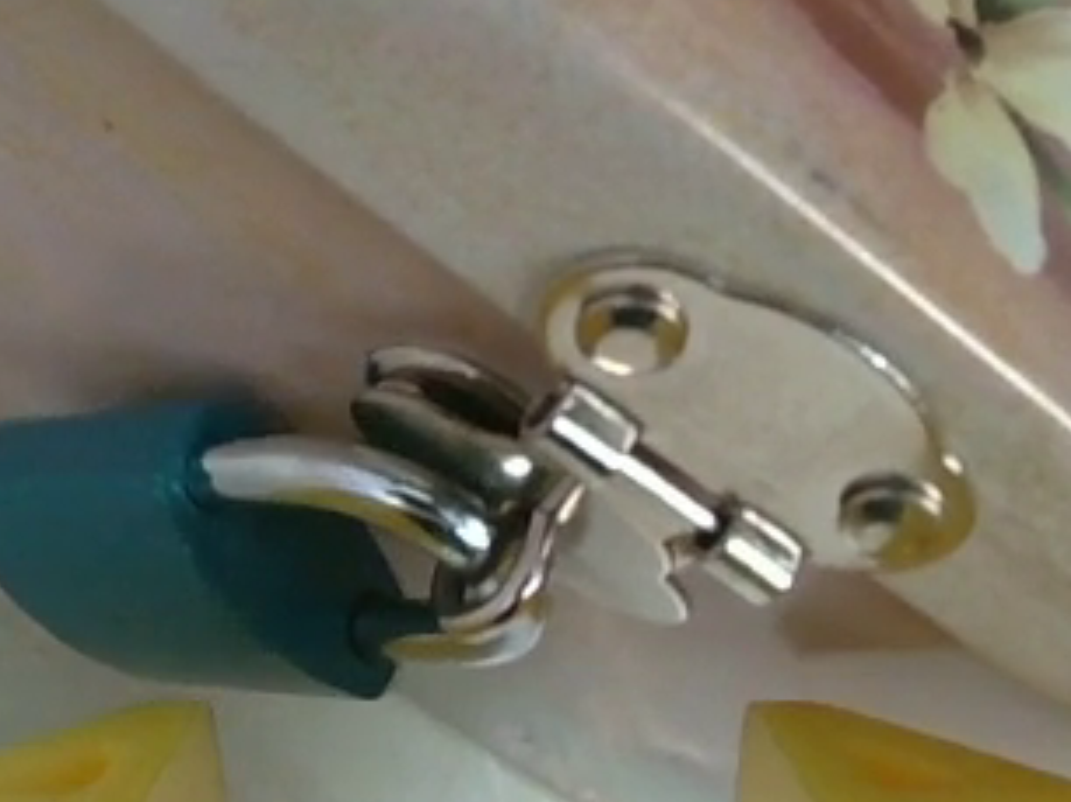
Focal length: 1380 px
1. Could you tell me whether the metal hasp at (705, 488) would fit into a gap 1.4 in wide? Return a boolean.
True
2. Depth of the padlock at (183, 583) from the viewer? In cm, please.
I'd estimate 8.4 cm.
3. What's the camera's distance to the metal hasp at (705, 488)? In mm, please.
Somewhere near 67 mm.
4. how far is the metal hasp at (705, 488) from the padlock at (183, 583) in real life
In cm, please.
About 3.5 cm, straight-line.
